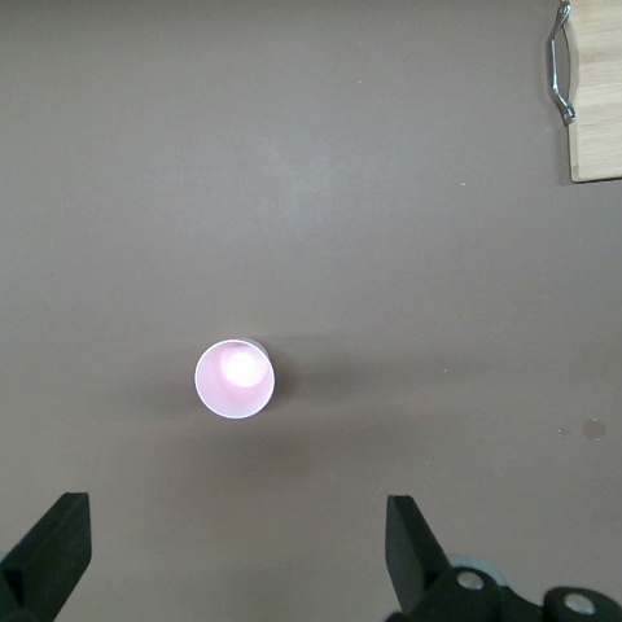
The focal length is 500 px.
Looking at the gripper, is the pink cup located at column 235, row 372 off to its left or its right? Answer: left
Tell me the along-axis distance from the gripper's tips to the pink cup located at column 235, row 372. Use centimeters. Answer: 39.2
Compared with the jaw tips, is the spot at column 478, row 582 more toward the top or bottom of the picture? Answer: bottom
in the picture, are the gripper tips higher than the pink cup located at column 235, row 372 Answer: no
